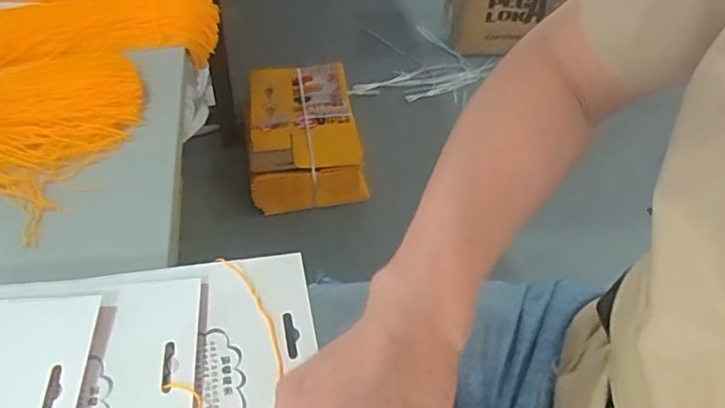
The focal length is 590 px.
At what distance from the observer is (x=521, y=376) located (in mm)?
454

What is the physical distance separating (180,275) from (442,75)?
1.488 meters

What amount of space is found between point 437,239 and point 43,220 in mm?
340

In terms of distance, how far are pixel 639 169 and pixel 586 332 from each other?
0.254 meters

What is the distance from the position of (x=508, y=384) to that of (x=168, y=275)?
0.266 m

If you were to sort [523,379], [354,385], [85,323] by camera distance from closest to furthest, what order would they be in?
[354,385] < [85,323] < [523,379]

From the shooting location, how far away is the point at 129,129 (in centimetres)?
54.5

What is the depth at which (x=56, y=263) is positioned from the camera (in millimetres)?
450

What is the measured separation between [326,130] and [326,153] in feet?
0.285

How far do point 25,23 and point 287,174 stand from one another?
2.507ft

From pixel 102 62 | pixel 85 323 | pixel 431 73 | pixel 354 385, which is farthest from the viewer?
pixel 431 73

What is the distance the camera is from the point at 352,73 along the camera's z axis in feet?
5.342

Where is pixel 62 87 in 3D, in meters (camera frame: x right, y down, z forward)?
(-0.290, -0.113, 0.549)

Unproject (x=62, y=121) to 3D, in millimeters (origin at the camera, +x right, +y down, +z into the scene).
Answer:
(-279, -76, 528)

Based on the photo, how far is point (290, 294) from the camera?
0.372 metres

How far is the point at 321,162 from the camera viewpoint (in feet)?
4.446

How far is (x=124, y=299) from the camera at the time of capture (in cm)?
35.5

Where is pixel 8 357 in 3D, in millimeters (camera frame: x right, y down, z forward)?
(-199, 86, 320)

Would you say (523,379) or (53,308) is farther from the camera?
(523,379)

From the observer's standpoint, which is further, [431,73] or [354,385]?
[431,73]

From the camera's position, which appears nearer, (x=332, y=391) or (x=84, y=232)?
(x=332, y=391)

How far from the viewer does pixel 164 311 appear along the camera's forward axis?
1.163ft

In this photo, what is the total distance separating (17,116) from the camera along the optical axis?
1.726 ft
